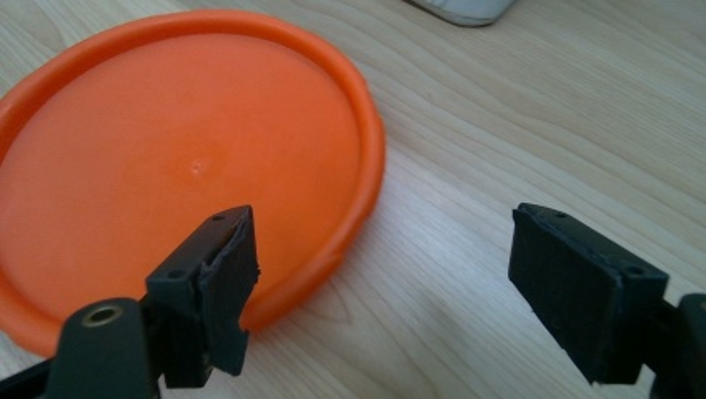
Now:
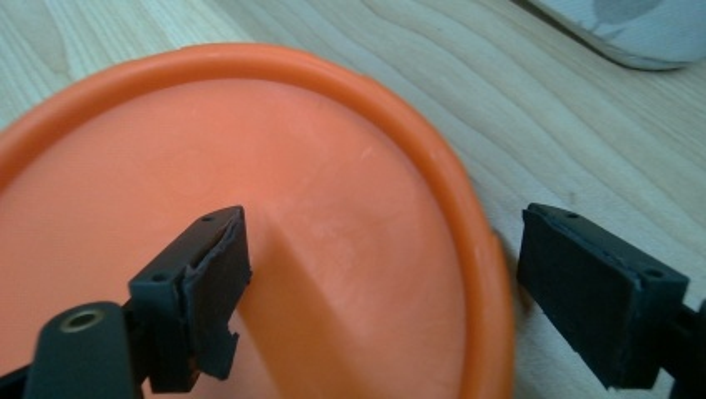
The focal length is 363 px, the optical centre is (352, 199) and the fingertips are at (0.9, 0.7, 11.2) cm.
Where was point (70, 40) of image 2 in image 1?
[65, 30]
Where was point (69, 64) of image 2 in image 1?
[66, 44]
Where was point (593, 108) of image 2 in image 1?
[440, 49]
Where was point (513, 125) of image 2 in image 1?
[391, 61]
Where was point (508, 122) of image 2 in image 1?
[388, 59]
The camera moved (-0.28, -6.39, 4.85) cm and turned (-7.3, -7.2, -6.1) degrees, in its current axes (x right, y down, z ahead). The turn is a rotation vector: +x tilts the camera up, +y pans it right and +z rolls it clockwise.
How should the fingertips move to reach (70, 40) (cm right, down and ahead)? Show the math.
Same point in image 1: (65, 30)
Lens distortion: small
With the camera's turn undone = (65, 30) rotated by (7.3, 7.2, 6.1) degrees = (136, -40)
Disparity in y = -40 - 40 = -80 px
Pixels from centre = -40 - 199 = -239 px
Depth = (focal length * move down - pixels from centre * move ahead) / disparity = (363 * (-6.39) - (-239) * 4.85) / (-80) = (-2319.57 - (-1159.15)) / (-80) = -1160.42 / (-80) = 14.5 cm
Right of the camera = (x - centre x) * depth / focal length = (70 - 352) * 14.5 / 363 = -11.3 cm
Down from the camera = (y - centre y) * depth / focal length = (40 - 199) * 14.5 / 363 = -6.4 cm
From the fingertips = (right, down, depth) - fingertips = (-11.3, -6.4, 14.5) - (0.9, 0.7, 11.2) = (-12.2, -7.1, 3.3) cm
If I closed now, would that point be between the fingertips? no
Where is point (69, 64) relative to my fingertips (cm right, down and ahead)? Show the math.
Same point in image 1: (66, 44)
Lens distortion: small
With the camera's turn undone = (66, 44) rotated by (7.3, 7.2, 6.1) degrees = (137, -25)
Disparity in y = -25 - 64 = -89 px
Pixels from centre = -25 - 199 = -224 px
Depth = (focal length * move down - pixels from centre * move ahead) / disparity = (363 * (-6.39) - (-224) * 4.85) / (-89) = (-2319.57 - (-1086.4)) / (-89) = -1233.17 / (-89) = 13.9 cm
Right of the camera ~ -11.0 cm
Down from the camera ~ -5.2 cm
From the fingertips = (right, down, depth) - fingertips = (-11.0, -5.2, 13.9) - (0.9, 0.7, 11.2) = (-11.9, -5.9, 2.7) cm
If I closed now, would that point be between the fingertips? no
